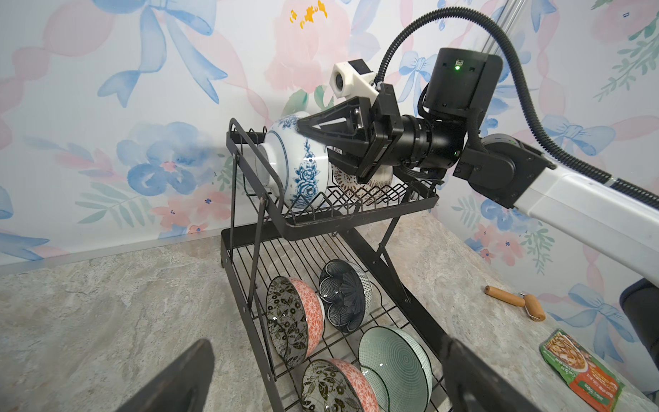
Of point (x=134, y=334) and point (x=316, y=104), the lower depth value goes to point (x=134, y=334).
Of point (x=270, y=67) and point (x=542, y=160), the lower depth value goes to point (x=542, y=160).
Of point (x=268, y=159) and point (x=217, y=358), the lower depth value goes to point (x=268, y=159).
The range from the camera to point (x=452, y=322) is 50.7 centimetres.
